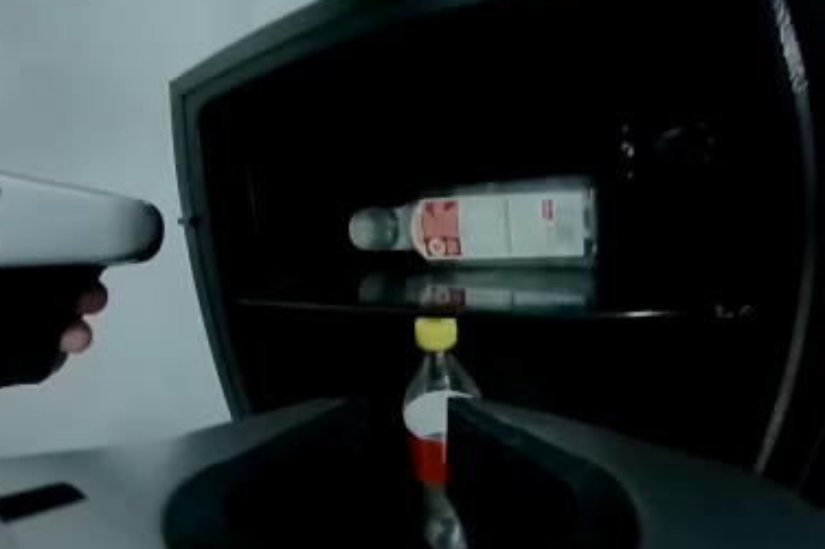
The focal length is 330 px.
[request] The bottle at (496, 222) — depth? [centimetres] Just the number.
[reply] 21.1
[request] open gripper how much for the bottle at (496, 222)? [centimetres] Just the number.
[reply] 5.1
